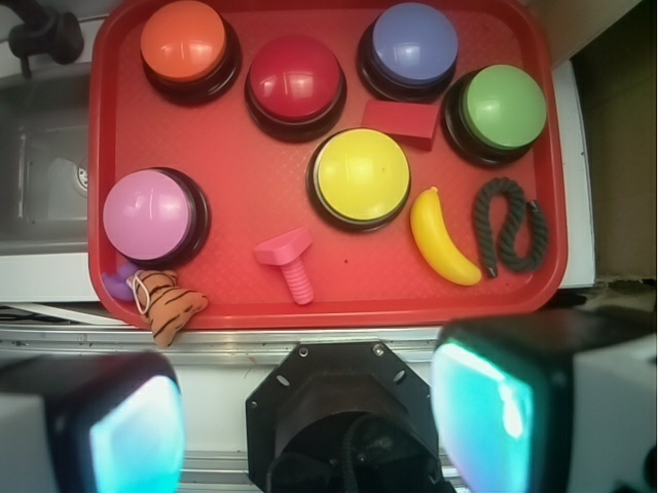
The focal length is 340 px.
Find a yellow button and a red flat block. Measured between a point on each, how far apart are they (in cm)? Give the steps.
Yellow button: pixel (361, 178), depth ≈ 25.9 cm
Red flat block: pixel (402, 123), depth ≈ 27.9 cm
Difference in the image plane ≈ 6.3 cm
Depth difference = 27.9 - 25.9 = 2.0 cm
Total distance = sqrt(difference in the image plane^2 + depth difference^2) = sqrt(6.3^2 + 2.0^2) = 6.6 cm
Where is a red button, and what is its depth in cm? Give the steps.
Pixel: (294, 77)
Edge pixels: (250, 66), (340, 95)
Span in pixels = sqrt((340 - 250)^2 + (95 - 66)^2) = 95 px
Real span ≈ 7.5 cm
Depth = focal length * real span / span in pixels = 340 * 7.5 / 95 = 26.8 cm
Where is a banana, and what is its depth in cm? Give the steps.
Pixel: (444, 237)
Edge pixels: (416, 198), (463, 286)
Span in pixels = sqrt((463 - 416)^2 + (286 - 198)^2) = 100 px
Real span ≈ 8.4 cm
Depth = focal length * real span / span in pixels = 340 * 8.4 / 100 = 28.6 cm
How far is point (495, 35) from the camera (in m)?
0.30
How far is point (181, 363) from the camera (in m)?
0.29
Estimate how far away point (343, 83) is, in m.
0.28
